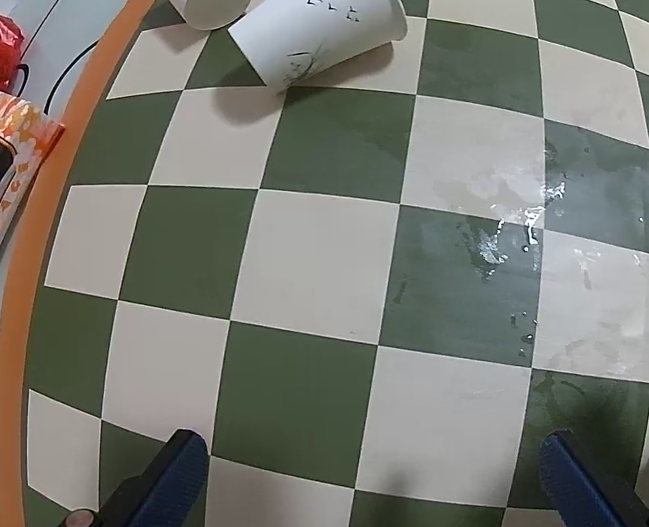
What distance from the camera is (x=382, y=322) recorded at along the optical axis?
0.206m

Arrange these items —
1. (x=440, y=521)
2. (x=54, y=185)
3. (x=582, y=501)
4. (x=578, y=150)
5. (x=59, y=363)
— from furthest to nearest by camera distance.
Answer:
1. (x=54, y=185)
2. (x=59, y=363)
3. (x=578, y=150)
4. (x=440, y=521)
5. (x=582, y=501)

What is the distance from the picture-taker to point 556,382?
182 mm

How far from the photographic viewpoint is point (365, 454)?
19.1 cm

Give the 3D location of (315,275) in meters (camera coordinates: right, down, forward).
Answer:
(-0.005, 0.006, 0.218)

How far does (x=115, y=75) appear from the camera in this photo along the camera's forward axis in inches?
11.50

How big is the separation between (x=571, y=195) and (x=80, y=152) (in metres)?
0.343

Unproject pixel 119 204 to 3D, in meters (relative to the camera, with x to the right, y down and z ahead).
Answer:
(-0.140, -0.043, 0.254)

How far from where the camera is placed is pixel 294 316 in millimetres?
214

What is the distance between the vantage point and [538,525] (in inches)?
6.44

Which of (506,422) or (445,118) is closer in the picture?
(506,422)

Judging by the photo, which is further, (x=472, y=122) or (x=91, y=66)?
(x=91, y=66)

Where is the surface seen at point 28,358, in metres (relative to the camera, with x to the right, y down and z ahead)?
(-0.221, 0.060, 0.241)

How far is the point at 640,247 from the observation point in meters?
0.191

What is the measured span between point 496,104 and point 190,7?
0.730 ft

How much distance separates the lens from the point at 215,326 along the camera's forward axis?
0.221 m

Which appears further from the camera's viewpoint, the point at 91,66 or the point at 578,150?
the point at 91,66

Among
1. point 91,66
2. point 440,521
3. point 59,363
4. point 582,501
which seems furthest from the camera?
point 91,66

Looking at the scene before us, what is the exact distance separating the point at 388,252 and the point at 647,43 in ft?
0.954

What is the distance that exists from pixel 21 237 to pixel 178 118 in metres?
0.161

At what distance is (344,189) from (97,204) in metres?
0.174

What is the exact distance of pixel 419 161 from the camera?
0.738ft

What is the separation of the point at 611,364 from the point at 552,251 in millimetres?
71
